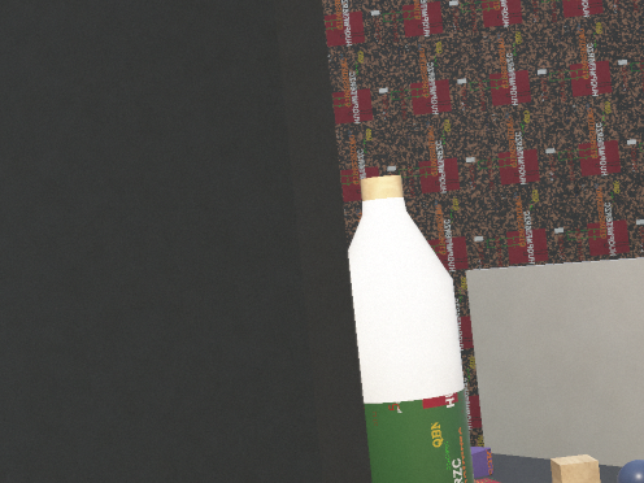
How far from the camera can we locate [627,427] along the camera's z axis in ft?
5.162

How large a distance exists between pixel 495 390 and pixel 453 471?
3.213ft

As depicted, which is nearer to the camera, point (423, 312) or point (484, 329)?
point (423, 312)

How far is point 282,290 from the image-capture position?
15.16 inches

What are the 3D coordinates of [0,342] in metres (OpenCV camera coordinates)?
(-0.160, 0.050, 0.581)

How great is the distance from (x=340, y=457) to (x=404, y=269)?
429 millimetres

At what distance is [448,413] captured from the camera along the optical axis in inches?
31.70

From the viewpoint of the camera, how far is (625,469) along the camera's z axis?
3.467 feet

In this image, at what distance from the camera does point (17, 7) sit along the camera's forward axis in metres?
0.536

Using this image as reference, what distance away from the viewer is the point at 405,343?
2.611ft

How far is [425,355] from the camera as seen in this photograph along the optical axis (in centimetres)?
79.9

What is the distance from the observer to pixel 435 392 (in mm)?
800

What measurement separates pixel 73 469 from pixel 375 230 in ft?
1.144

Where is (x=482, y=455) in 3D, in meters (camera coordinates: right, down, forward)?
(0.174, 0.232, 1.268)

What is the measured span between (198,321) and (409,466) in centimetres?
40.0
